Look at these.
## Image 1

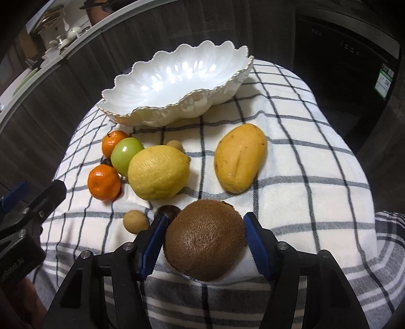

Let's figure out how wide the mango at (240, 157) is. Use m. 0.048 m
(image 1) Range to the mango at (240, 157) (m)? 0.142 m
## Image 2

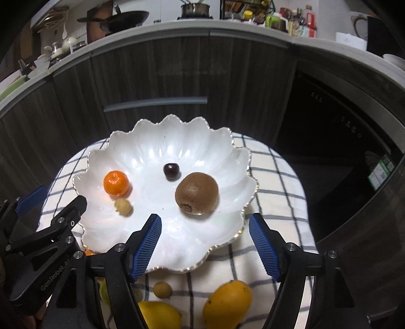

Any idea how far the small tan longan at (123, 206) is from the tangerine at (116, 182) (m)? 0.042 m
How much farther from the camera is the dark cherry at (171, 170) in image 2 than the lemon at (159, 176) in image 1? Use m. 0.130 m
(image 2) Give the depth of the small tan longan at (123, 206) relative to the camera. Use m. 0.214 m
